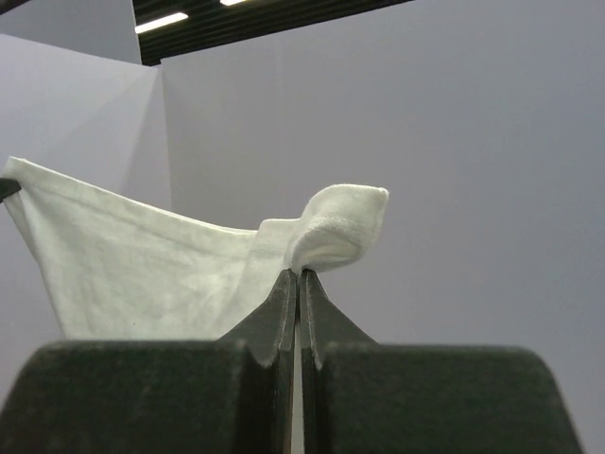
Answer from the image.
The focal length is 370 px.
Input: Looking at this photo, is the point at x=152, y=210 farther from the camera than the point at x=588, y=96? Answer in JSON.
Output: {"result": false}
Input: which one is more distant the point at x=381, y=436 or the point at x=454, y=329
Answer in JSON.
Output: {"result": "point at x=454, y=329"}
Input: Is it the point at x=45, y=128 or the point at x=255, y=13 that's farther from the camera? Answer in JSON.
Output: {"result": "point at x=255, y=13"}
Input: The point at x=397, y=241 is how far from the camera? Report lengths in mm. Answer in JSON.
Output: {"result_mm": 721}
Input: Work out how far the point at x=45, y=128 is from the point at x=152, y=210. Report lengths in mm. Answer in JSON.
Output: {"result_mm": 609}
